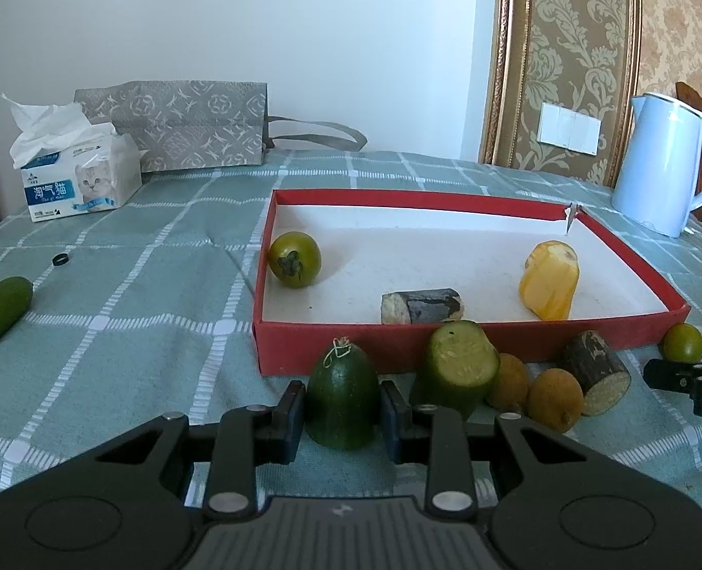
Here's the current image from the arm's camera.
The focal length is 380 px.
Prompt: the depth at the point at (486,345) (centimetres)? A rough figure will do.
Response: 16 cm

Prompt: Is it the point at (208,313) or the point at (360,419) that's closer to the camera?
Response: the point at (360,419)

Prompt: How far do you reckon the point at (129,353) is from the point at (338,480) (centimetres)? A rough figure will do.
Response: 14 cm

